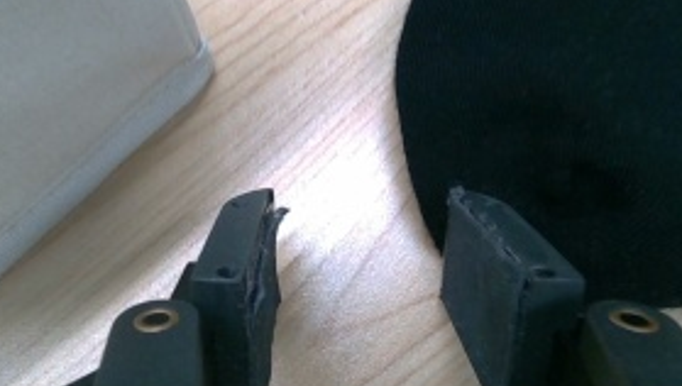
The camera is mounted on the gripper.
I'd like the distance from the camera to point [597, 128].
Roughly 12.4 cm from the viewpoint.
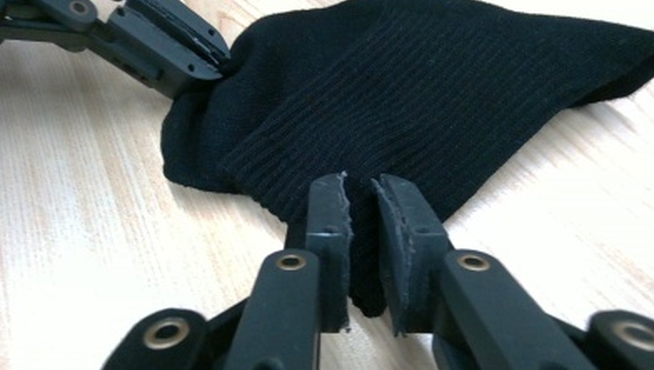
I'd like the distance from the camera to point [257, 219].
Roughly 11.7 cm from the viewpoint.
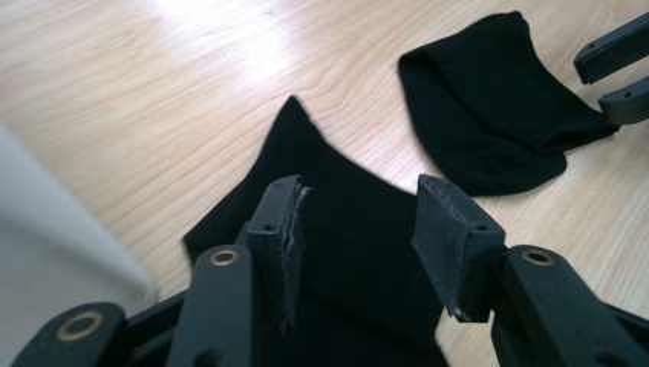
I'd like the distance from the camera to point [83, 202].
Roughly 18.6 cm from the viewpoint.
